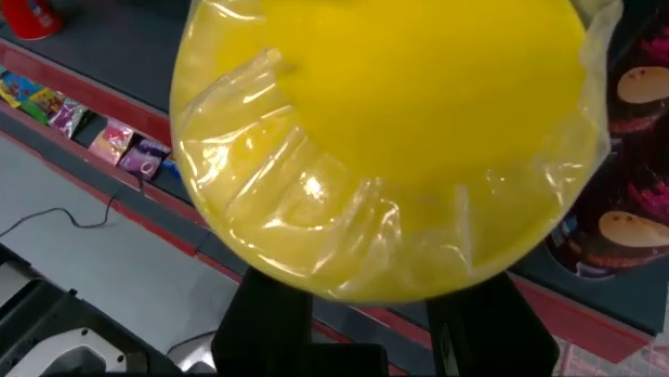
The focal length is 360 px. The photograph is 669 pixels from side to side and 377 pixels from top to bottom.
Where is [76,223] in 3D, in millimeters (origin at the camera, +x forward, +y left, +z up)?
(1400, 1021, -139)

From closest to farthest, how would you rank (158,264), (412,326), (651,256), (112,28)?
1. (651,256)
2. (112,28)
3. (412,326)
4. (158,264)

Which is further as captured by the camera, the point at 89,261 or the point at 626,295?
the point at 89,261

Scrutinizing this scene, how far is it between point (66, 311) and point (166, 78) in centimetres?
31.1

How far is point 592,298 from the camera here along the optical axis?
28.5cm

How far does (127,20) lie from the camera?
1.715 ft

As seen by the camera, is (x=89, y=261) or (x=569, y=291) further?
(x=89, y=261)

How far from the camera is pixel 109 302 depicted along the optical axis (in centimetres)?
125.6

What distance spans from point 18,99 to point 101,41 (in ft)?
2.551

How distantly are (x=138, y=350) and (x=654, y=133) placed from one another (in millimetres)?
513

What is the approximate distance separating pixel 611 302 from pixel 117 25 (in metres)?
0.671

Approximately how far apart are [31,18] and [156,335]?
1.034 m

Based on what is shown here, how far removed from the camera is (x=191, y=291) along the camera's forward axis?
124.0 cm

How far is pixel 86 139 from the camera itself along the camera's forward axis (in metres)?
0.959

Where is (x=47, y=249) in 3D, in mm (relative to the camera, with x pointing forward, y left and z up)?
(1374, 1116, -238)

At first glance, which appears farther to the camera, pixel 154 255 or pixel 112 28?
pixel 154 255

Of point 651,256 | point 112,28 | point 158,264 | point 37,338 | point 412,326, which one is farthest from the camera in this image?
point 158,264

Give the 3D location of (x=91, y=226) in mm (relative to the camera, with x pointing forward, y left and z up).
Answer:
(1389, 953, -151)

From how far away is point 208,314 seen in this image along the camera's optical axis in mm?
1202

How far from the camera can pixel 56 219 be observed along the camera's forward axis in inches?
56.02

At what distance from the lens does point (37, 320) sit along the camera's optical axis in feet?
1.391

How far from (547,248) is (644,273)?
0.074 m

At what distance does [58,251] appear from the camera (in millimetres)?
1363
